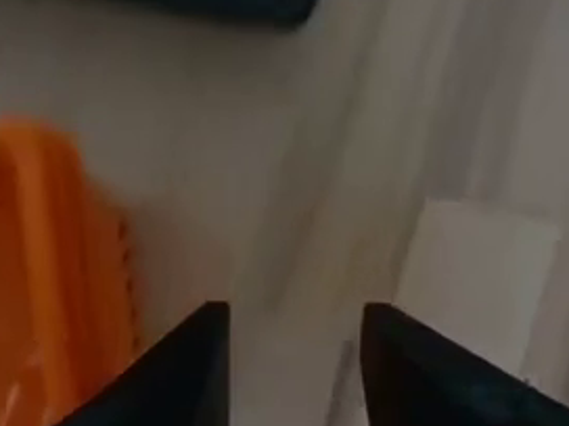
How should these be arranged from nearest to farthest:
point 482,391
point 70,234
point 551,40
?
point 482,391 → point 70,234 → point 551,40

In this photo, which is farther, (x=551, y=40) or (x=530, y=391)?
(x=551, y=40)

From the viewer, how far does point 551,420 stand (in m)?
0.07

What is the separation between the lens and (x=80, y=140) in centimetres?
22.5

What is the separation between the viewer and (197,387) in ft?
0.24

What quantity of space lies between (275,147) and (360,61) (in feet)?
0.12

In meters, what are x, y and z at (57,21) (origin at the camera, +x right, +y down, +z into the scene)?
(-0.077, -0.065, 0.226)

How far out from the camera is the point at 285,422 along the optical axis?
0.22m

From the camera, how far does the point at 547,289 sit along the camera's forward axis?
20.9 cm

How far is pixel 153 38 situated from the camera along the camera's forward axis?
0.22 m

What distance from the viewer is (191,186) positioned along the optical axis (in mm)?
221

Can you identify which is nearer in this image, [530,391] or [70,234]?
[530,391]

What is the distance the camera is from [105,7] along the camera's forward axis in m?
0.22

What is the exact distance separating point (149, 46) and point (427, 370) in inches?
6.73

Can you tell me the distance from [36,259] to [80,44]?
0.445 ft

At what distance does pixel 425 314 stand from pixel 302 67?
87mm

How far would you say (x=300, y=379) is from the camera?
8.57 inches

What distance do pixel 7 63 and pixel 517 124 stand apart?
169 mm

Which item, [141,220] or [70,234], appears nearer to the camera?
[70,234]

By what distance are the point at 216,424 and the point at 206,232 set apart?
0.450 ft

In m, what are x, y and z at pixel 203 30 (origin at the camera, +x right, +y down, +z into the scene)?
(-0.027, -0.060, 0.220)

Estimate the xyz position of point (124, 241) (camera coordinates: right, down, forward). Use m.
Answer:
(-0.053, 0.009, 0.221)

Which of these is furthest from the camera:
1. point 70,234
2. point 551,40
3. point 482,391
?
point 551,40
